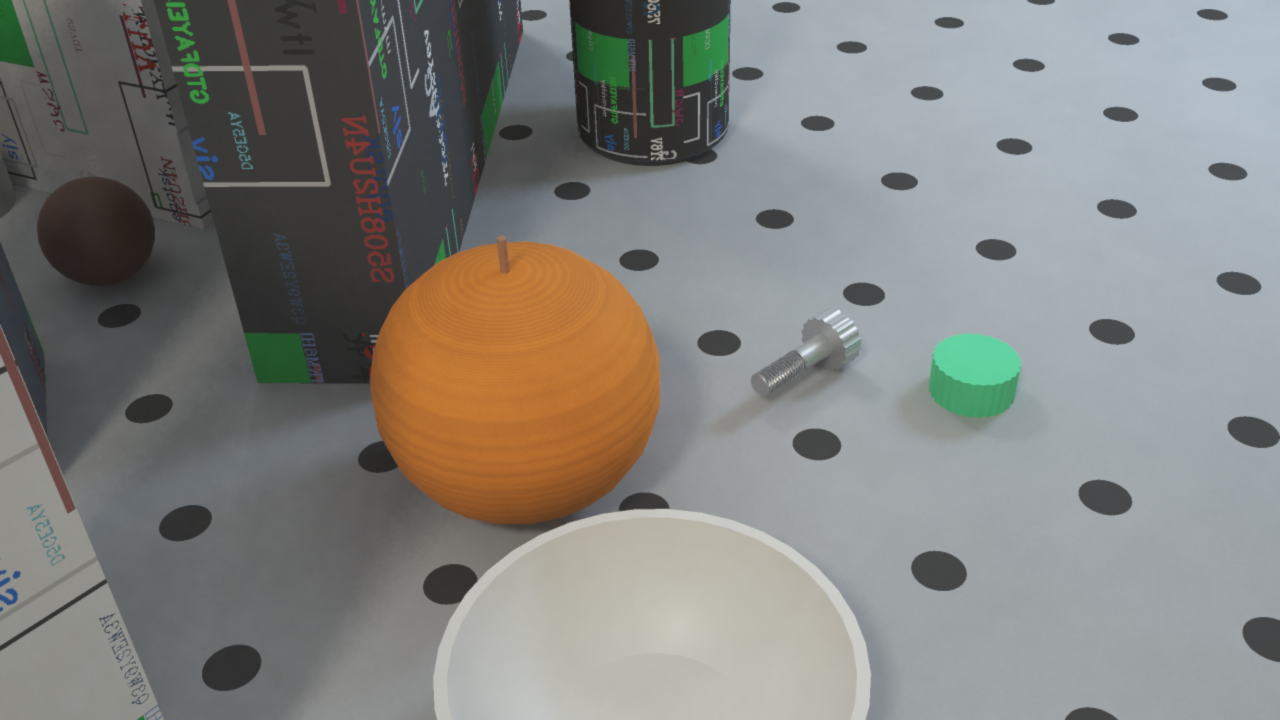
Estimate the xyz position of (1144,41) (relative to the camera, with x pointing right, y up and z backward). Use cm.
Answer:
(24.8, 15.6, -61.6)

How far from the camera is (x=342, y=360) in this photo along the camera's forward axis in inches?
16.14

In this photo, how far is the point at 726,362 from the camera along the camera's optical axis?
1.379 feet

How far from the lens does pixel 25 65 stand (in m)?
0.48

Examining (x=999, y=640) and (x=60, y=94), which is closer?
(x=999, y=640)

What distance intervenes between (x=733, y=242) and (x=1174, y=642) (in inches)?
8.71

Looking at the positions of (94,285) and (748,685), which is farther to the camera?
(94,285)

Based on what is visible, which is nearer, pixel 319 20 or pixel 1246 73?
pixel 319 20

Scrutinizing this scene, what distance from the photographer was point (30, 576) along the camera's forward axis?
8.67 inches

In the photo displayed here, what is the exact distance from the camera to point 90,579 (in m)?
0.23

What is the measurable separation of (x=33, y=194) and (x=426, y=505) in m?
0.27

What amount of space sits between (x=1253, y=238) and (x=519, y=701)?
336mm

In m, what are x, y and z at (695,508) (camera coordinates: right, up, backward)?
(0.016, -0.043, -0.365)

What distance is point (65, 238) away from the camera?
0.44m

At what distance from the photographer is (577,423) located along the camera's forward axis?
0.32 m

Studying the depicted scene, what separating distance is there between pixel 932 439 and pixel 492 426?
0.15 meters

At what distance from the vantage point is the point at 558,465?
0.32 metres
